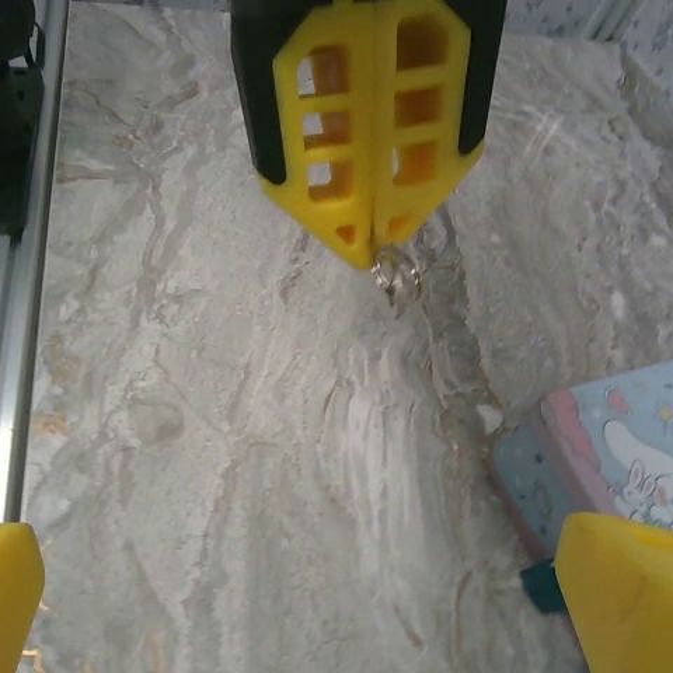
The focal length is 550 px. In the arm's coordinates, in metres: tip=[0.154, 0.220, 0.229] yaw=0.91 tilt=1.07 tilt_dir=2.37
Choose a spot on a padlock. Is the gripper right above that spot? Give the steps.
Padlock: pixel (540, 583)
Going straight down, the gripper lands at: (220, 662)
Offset right in the picture ≈ 0.173 m
Offset up in the picture ≈ 0.035 m
Picture right, in the arm's axes = (cos(yaw), sin(yaw)) = (cos(0.91), sin(0.91)) = (0.614, 0.790)
Picture up, in the arm's axes = (-sin(yaw), cos(yaw)) = (-0.790, 0.614)
Move = offset right * picture right + offset up * picture up = 0.173 * (0.614, 0.790) + 0.035 * (-0.790, 0.614) = (0.079, 0.158) m
New position = tip + move = (0.154, 0.220) + (0.079, 0.158) = (0.233, 0.378) m
Distance to move = sqrt(0.079^2 + 0.158^2) = 0.177 m
Lined up (within 0.02 m)? 0.177 >= 0.02, so no
